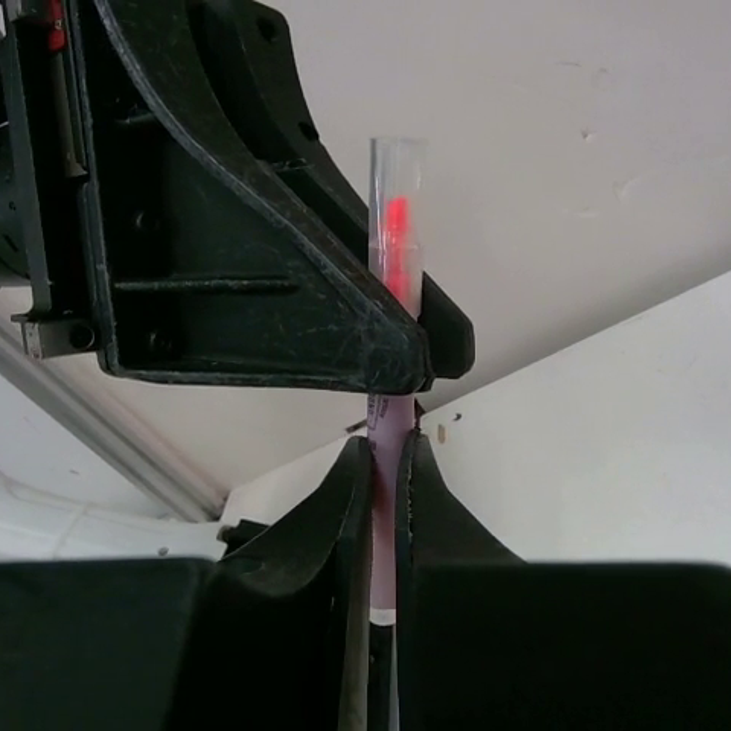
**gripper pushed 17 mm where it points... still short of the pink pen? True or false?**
true

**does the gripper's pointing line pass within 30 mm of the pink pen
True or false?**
false

